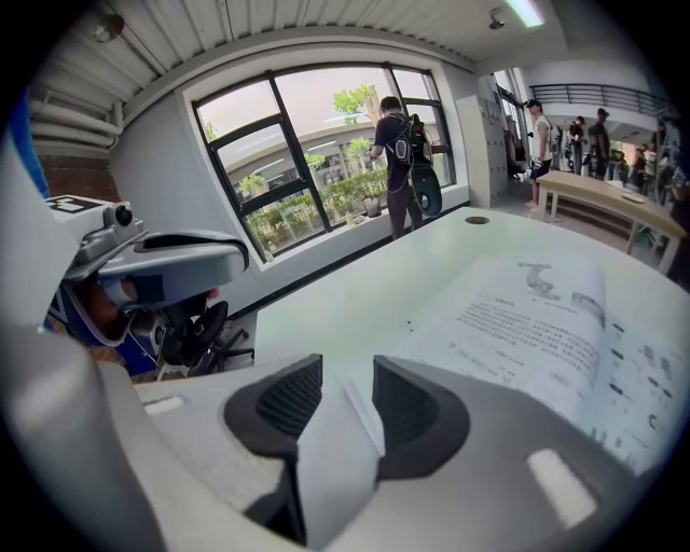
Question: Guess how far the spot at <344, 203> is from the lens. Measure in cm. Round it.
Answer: 211

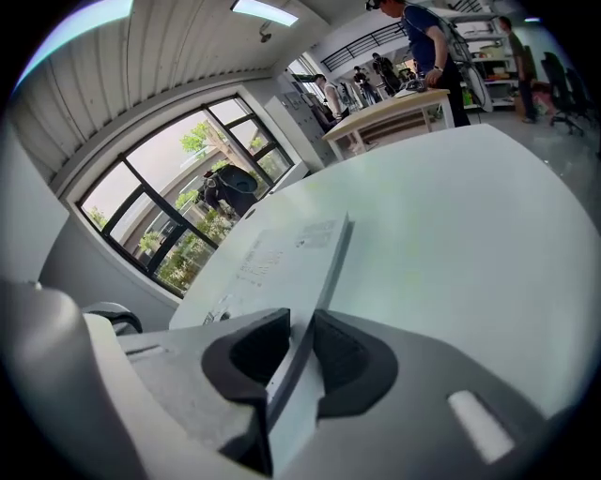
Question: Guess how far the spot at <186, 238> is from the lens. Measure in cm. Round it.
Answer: 179

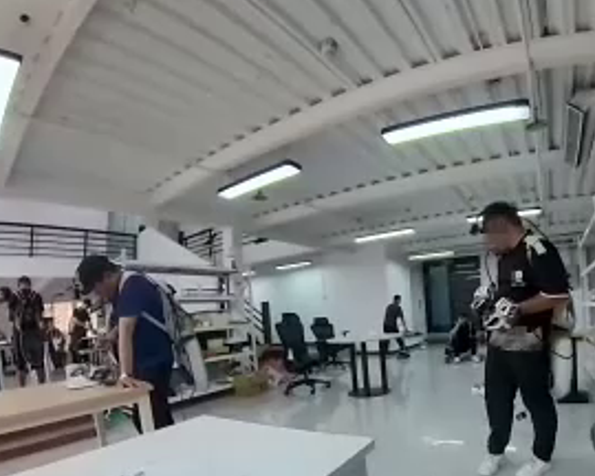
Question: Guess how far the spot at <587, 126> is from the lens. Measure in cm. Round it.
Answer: 229

